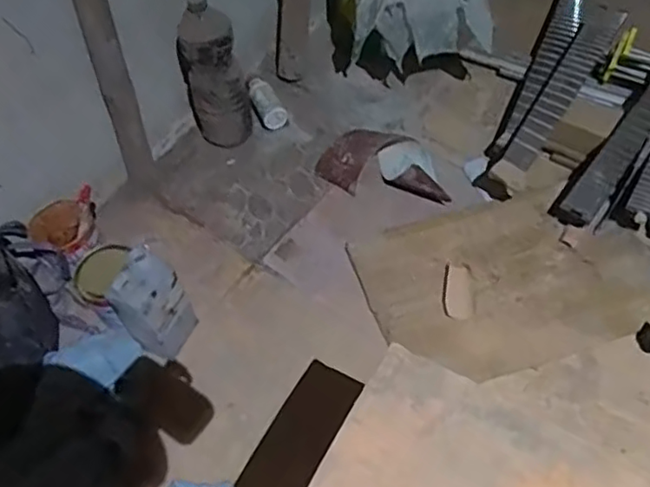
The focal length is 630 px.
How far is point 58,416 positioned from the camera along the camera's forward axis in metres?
0.939

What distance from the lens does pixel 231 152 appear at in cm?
127.4

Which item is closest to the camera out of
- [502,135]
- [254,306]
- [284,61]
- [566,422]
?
[566,422]

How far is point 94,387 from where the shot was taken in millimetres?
954

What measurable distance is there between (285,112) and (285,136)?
0.056m

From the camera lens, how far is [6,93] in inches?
38.40

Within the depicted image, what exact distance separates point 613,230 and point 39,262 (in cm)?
100.4

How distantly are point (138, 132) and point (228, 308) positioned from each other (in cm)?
38.7

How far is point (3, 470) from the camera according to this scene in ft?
3.009

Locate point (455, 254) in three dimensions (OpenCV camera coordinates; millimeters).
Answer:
(224, 19, 1092)

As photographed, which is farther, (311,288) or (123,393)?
(311,288)

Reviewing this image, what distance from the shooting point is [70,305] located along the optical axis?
1127 millimetres

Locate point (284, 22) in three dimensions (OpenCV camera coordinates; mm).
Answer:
(-85, -462, 1319)

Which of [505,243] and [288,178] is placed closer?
[505,243]

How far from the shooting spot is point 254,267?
3.687 feet

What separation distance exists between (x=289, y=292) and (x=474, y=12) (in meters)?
0.620

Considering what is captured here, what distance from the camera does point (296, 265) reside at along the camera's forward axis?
1120 millimetres

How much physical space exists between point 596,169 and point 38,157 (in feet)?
3.198

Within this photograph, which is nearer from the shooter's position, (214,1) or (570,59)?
(214,1)

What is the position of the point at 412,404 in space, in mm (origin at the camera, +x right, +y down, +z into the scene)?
(76, 139, 548)

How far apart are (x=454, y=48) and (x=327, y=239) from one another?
1.460ft

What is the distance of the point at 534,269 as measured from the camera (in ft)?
3.521

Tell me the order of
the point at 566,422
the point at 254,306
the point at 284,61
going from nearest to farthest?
the point at 566,422 < the point at 254,306 < the point at 284,61
